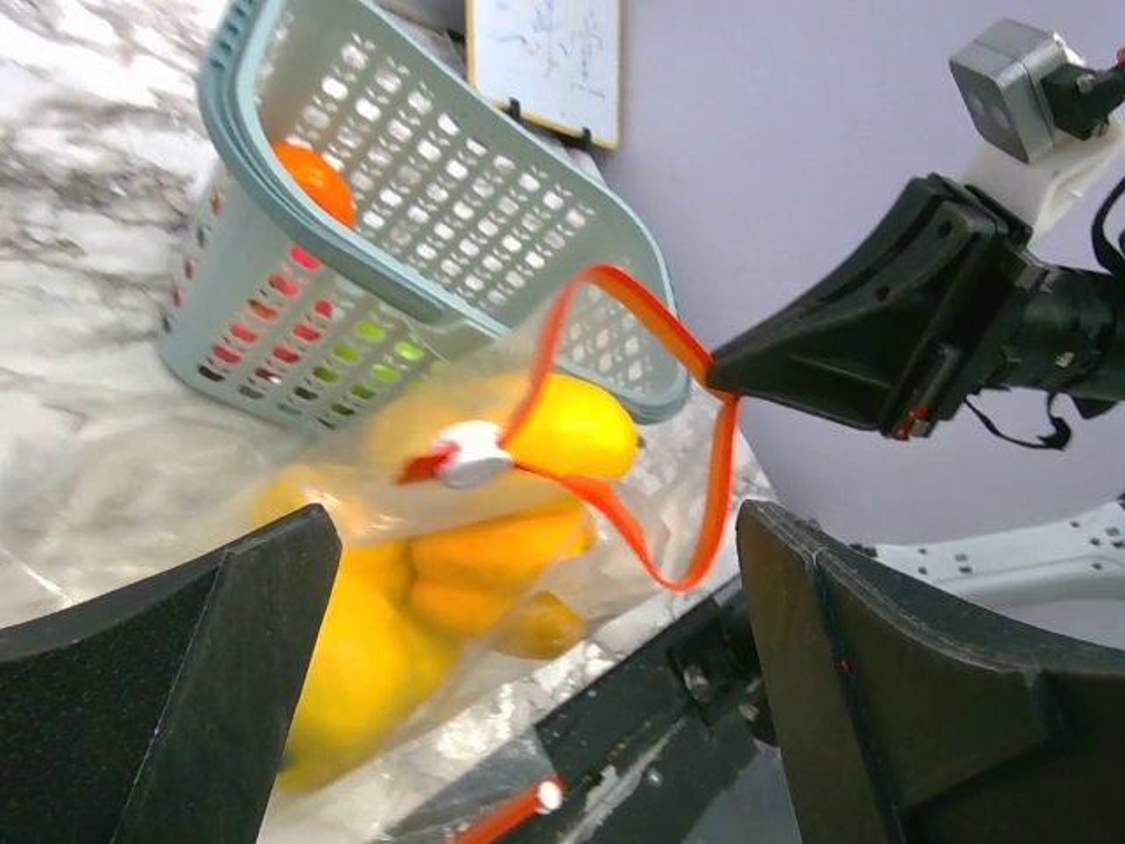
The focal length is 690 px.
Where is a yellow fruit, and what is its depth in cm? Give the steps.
Pixel: (505, 554)
Edges: (496, 520), (513, 591)
Size in the image = sqrt((513 - 496)**2 + (591 - 520)**2) = 73 px
True size ~ 2.7 cm
Distance from the camera = focal length * true size / size in the image = 690 * 2.7 / 73 = 25.5 cm
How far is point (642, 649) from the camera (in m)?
0.55
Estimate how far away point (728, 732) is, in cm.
57.2
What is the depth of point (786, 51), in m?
0.82
